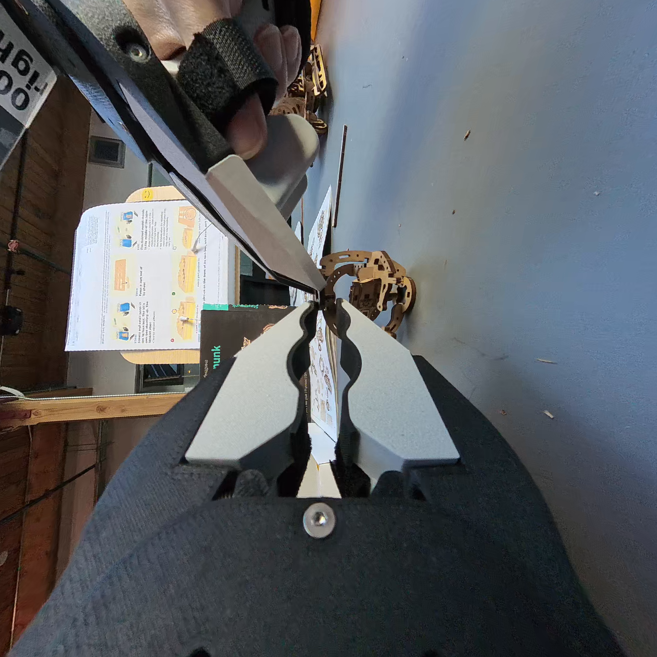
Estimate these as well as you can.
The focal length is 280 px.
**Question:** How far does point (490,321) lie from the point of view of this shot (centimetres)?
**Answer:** Around 10.7 cm.

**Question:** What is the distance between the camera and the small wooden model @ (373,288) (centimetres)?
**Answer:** Around 15.5 cm.

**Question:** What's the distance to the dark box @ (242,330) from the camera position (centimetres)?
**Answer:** Around 44.1 cm.

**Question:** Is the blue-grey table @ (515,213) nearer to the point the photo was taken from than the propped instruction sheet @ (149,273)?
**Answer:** Yep.

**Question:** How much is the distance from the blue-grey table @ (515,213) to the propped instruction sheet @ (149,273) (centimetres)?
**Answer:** Around 58.6 cm.

